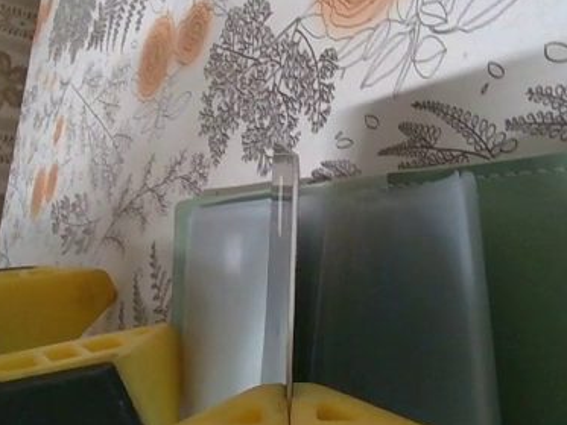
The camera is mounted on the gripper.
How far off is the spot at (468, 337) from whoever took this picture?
~9.2 centimeters

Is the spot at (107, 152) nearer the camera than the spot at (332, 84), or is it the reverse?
the spot at (332, 84)

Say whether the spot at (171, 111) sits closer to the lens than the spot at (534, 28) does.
no

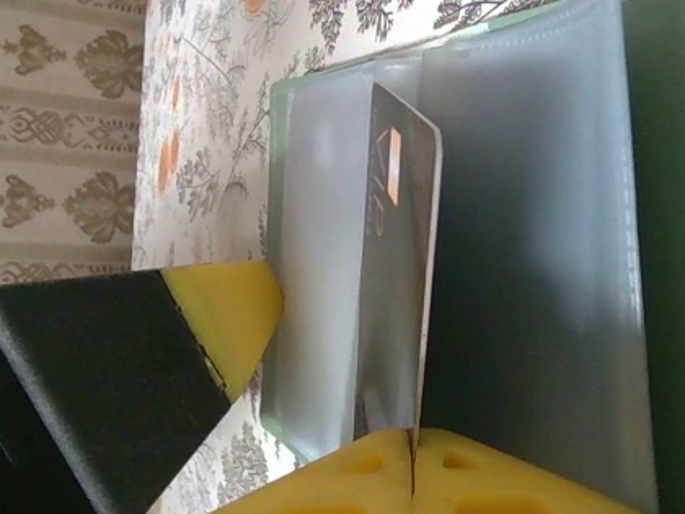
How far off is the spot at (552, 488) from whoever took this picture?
~7.2 centimeters

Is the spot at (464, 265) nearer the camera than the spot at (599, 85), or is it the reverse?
the spot at (599, 85)

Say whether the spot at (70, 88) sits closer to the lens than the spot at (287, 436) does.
no

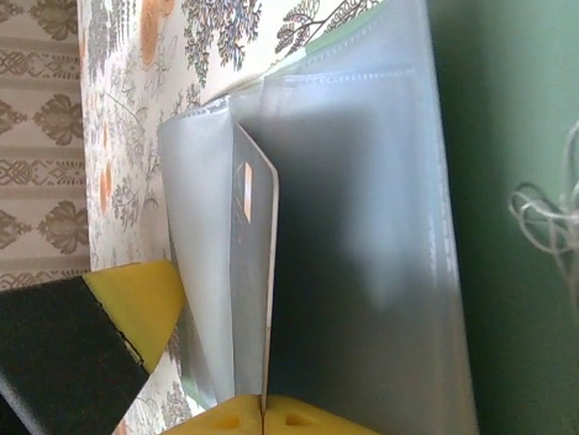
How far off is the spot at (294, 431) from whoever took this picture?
~7.4 centimeters

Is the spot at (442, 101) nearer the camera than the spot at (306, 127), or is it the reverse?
the spot at (442, 101)

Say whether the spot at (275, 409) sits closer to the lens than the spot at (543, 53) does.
no

